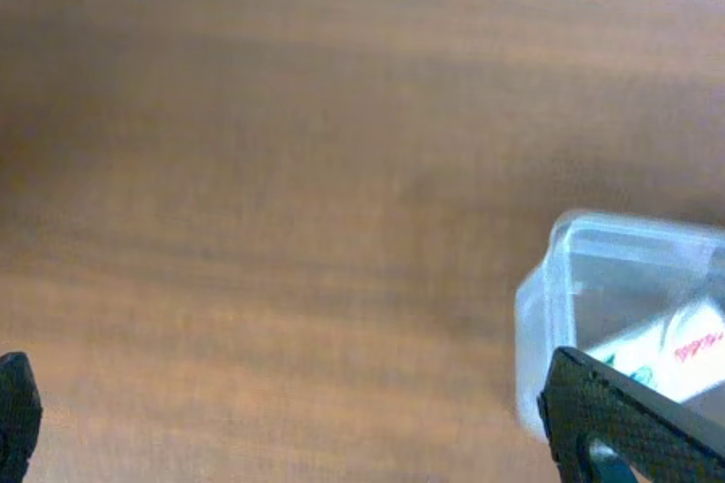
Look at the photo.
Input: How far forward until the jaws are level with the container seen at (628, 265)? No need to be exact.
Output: 0.23 m
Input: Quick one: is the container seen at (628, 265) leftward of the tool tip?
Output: No
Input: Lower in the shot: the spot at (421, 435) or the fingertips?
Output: The spot at (421, 435)
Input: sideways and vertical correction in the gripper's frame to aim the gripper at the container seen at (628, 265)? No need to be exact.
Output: 0.23 m to the right and 0.13 m down
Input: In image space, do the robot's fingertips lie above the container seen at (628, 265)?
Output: No
